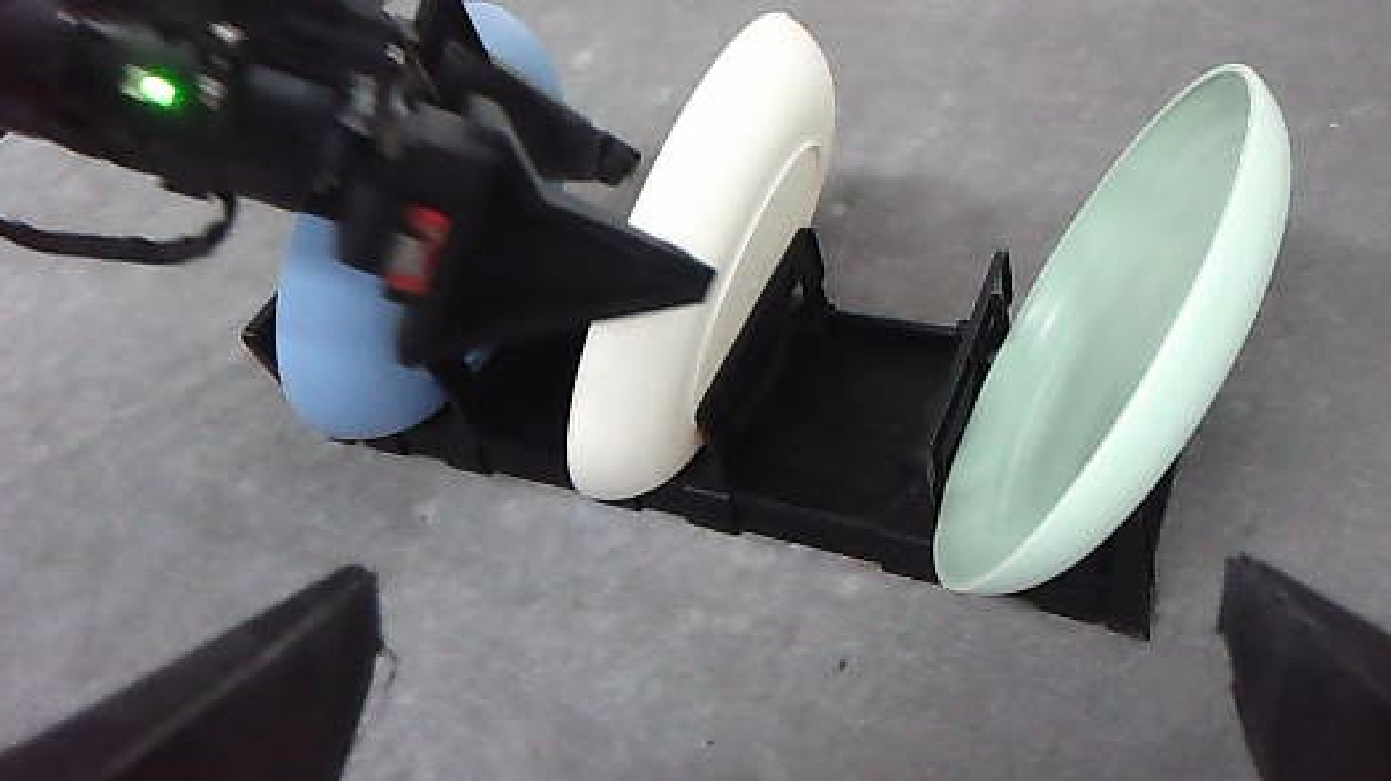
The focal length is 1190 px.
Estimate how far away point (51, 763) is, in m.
0.08
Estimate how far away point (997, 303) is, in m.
0.48
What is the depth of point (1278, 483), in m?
0.46
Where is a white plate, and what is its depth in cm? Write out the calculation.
Pixel: (740, 165)
Edge pixels: (582, 491), (810, 36)
Span in the image = √((810 - 582)² + (491 - 36)²) = 509 px
Physical span ≈ 18.3 cm
Distance from the camera = focal length × physical span / span in the image = 1190 × 18.3 / 509 = 42.8 cm
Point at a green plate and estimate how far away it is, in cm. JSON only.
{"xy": [1135, 319], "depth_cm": 45.1}
